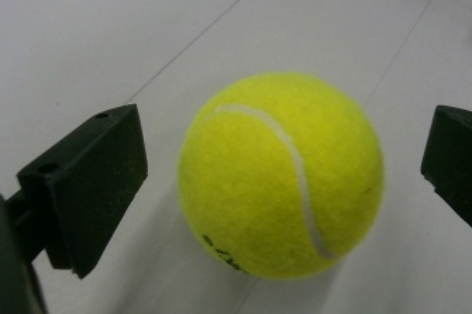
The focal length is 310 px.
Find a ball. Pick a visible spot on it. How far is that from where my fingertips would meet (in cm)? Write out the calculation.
Where the fingertips would meet: at (278, 131), depth ≈ 10.8 cm
Ball: at (281, 173), depth ≈ 7.2 cm
Ahead = object depth - fingertip depth = 7.2 - 10.8 = -3.6 cm
Right of the fingertips ≈ -0.1 cm
Down from the fingertips ≈ 1.1 cm
Distance = √(ahead² + right² + down²) = √((-3.6)² + (-0.1)² + 1.1²) = 3.8 cm
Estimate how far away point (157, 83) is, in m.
0.144
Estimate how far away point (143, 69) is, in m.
0.146
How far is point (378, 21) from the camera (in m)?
0.188
